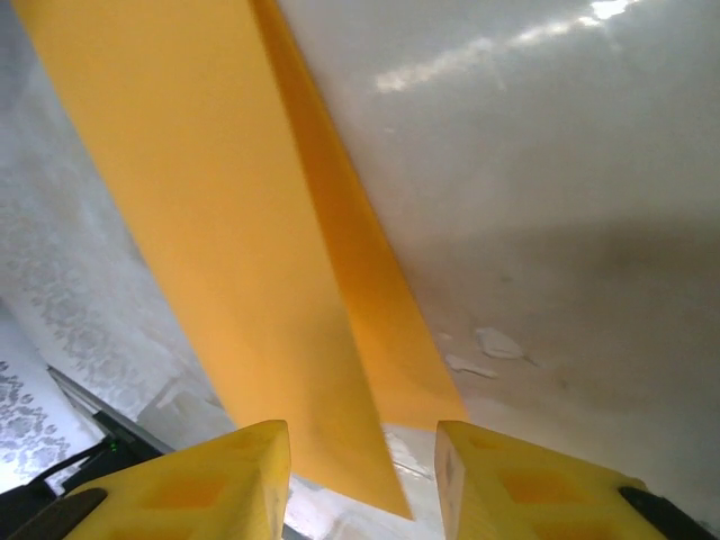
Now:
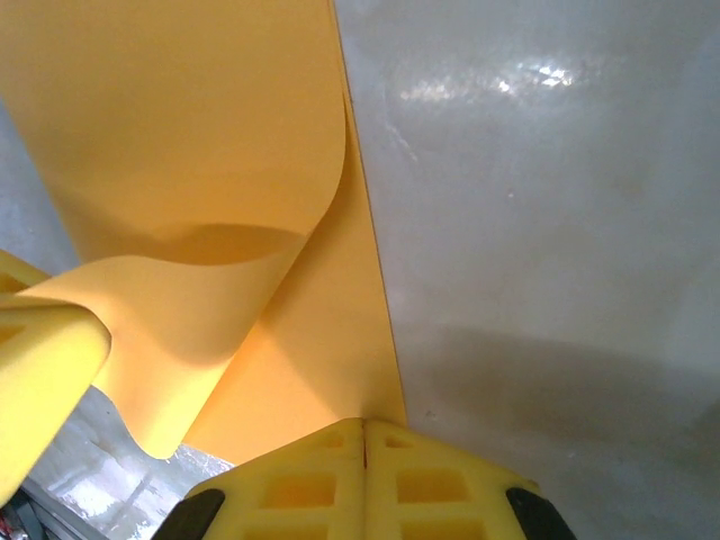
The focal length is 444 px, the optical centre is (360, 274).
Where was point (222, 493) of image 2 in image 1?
on the gripper
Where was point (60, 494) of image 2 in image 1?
hidden
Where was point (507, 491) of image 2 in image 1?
on the gripper
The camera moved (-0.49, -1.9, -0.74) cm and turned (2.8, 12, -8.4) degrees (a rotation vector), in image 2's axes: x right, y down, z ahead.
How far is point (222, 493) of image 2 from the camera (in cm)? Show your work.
In image 1: it moves with the camera, so can't triangulate
Estimated depth ≈ 6.3 cm
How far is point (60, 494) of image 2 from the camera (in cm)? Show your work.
In image 1: hidden, so can't triangulate
Estimated depth ≈ 27.3 cm
